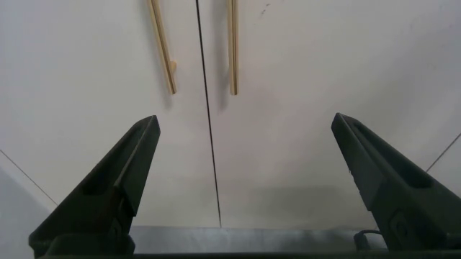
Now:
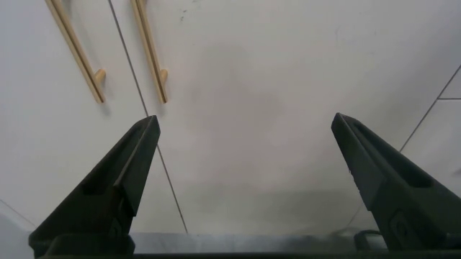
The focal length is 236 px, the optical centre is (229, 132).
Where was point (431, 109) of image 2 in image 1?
out of view
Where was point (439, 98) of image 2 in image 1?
out of view
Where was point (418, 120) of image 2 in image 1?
out of view
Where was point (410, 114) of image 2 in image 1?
out of view
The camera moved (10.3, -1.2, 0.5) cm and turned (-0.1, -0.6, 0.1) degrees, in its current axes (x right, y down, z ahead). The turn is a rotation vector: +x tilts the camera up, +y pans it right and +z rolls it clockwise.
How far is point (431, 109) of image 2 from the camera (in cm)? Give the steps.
Match in image 1: out of view, so can't triangulate
Depth by eye ≈ 30.3 cm
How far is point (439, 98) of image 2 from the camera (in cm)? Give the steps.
Match in image 1: out of view, so can't triangulate
Depth by eye ≈ 29.0 cm
